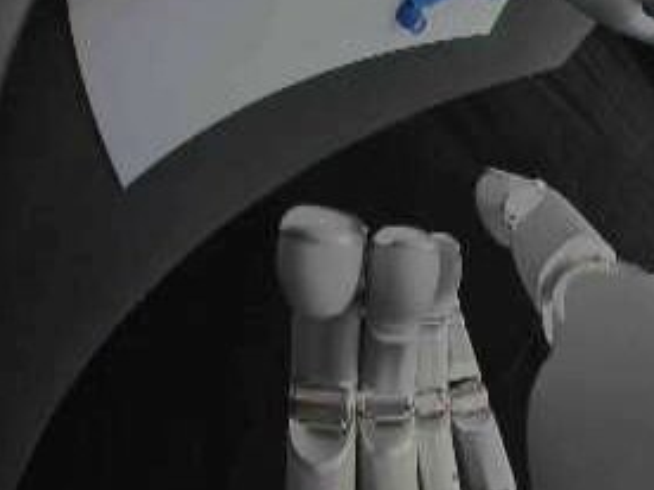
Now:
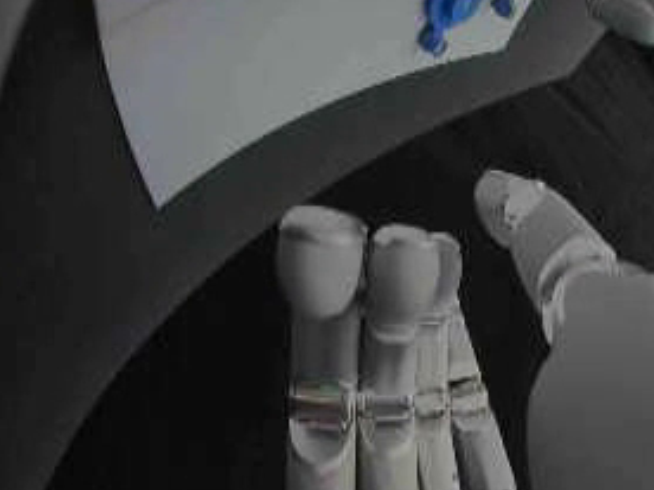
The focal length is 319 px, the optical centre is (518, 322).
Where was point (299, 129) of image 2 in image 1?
[275, 105]
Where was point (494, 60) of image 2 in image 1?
[478, 43]
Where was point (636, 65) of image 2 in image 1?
[625, 59]
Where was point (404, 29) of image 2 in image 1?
[381, 5]
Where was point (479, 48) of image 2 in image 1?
[462, 29]
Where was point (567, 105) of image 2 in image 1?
[558, 98]
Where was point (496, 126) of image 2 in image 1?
[486, 117]
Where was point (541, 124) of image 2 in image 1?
[532, 116]
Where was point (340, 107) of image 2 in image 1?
[317, 85]
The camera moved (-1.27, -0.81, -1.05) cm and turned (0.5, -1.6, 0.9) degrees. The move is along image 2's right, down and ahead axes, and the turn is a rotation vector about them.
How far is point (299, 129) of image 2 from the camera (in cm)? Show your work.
Match in image 1: (275, 105)
Lens distortion: too large to triangulate
Estimated depth ≈ 20.0 cm
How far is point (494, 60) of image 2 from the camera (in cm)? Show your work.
Match in image 1: (478, 43)
Lens distortion: too large to triangulate
Estimated depth ≈ 37.4 cm
